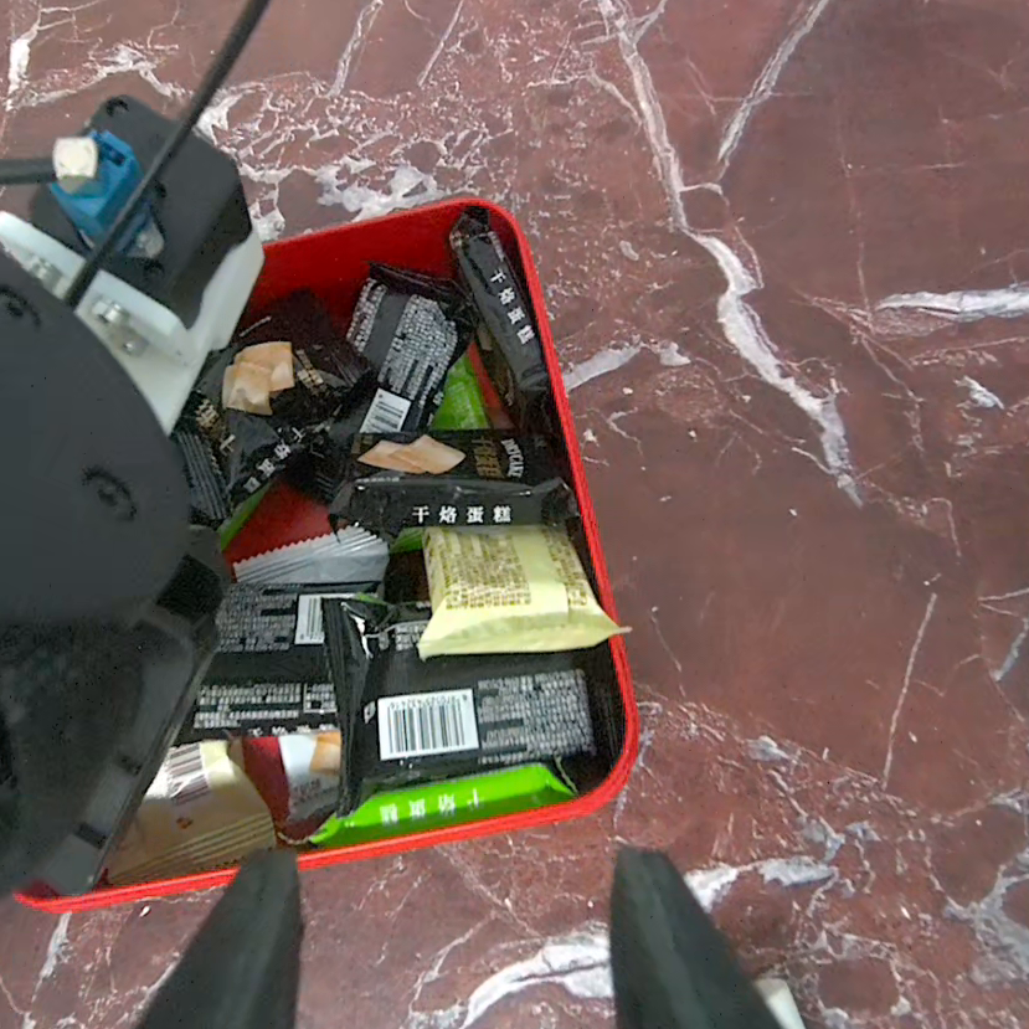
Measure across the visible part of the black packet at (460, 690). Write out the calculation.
True size ~ 7.0 cm
Endpoints: (338, 705), (585, 675)
Size in the image = sqrt((585 - 338)**2 + (705 - 675)**2) = 249 px
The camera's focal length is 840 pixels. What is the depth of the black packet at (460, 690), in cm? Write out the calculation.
Depth = focal length * true size / size in the image = 840 * 7.0 / 249 = 23.6 cm
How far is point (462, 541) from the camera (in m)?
0.246
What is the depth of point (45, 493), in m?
0.081
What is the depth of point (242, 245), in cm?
18.1
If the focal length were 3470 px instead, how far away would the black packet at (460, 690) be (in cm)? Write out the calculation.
Depth = focal length * true size / size in the image = 3470 * 7.0 / 249 = 97.6 cm
